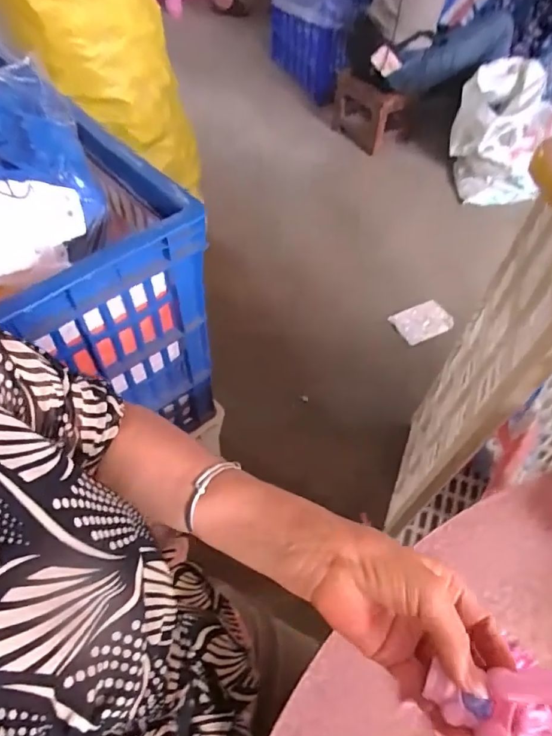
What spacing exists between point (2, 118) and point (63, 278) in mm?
195

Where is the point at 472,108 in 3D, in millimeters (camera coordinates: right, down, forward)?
(734, -952, 1906)

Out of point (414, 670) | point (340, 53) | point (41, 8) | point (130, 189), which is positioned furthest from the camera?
point (340, 53)

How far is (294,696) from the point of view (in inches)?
13.67

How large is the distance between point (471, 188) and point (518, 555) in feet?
6.497

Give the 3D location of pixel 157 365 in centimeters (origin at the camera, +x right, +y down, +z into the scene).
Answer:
(-17.1, 0.2, 67.8)

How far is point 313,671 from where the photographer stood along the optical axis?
14.13 inches

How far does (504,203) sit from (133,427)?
214.4cm

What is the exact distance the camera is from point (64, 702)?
0.645 feet

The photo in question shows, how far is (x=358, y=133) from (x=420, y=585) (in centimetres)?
244.1

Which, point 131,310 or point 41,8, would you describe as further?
point 41,8

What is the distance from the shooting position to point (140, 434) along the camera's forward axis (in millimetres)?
361

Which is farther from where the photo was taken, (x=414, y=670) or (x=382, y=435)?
(x=382, y=435)

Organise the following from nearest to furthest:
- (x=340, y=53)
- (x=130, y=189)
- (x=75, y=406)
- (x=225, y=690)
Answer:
(x=75, y=406) < (x=225, y=690) < (x=130, y=189) < (x=340, y=53)

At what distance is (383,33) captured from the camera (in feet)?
6.335

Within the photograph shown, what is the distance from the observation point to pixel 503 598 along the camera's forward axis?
15.72 inches

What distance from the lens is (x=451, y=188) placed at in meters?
2.182

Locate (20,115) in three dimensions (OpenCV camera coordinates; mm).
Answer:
(-274, -263, 532)

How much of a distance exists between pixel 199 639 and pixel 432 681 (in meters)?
0.230

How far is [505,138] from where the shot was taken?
194.1 centimetres

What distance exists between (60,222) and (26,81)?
155 millimetres

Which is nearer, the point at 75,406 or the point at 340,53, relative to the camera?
the point at 75,406

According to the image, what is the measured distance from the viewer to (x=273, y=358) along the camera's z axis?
5.121ft
